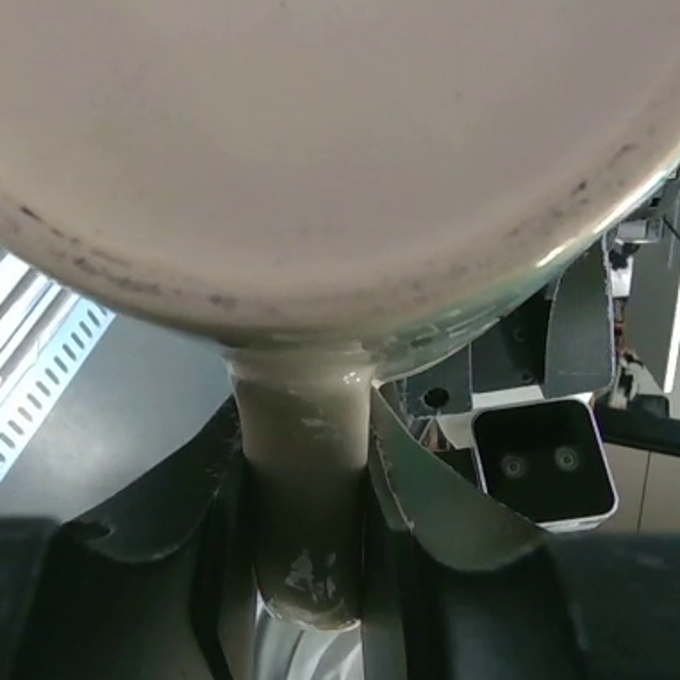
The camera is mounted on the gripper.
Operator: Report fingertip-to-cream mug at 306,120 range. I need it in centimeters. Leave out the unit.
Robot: 8.6
